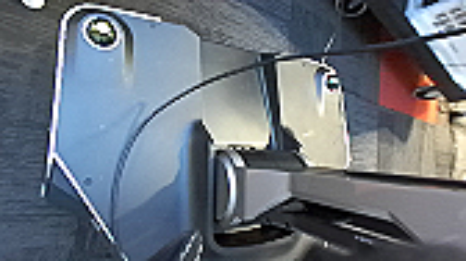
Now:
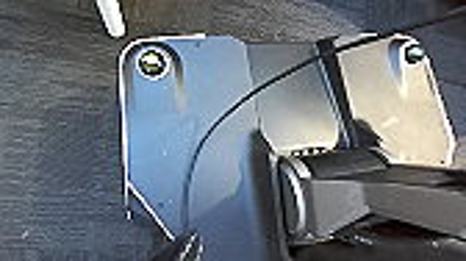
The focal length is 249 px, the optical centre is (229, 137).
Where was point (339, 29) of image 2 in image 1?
[278, 49]
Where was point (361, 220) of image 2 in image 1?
[284, 204]
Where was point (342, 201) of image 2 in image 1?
[270, 187]
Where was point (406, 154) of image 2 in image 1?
[317, 160]
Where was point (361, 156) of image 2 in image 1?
[286, 156]
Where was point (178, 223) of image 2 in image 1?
[107, 202]
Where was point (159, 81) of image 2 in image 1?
[106, 53]
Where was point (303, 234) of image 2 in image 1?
[230, 219]
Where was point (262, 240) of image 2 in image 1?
[190, 224]
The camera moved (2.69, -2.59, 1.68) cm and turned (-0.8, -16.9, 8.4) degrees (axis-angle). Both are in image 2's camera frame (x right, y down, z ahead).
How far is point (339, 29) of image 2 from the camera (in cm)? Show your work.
Match in image 1: (278, 49)
Lens distortion: small
Corrected for the turn = (278, 49) rotated by (0.8, 16.9, -8.4) degrees = (346, 23)
Shift in x = 346 - 339 = 7 px, too small to triangulate
Depth ~ 87.9 cm
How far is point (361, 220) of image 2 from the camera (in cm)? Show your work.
Match in image 1: (284, 204)
Lens distortion: small
Corrected for the turn = (284, 204) rotated by (0.8, 16.9, -8.4) degrees = (379, 193)
Shift in y = 193 - 220 = -27 px
Pixels from centre = 193 - 137 = 56 px
Depth = (focal length * move down - pixels from centre * move ahead) / shift = (249 * (-2.59) - 56 * 1.68) / (-27) = (-644.91 - 94.08) / (-27) = -738.99 / (-27) = 27.4 cm
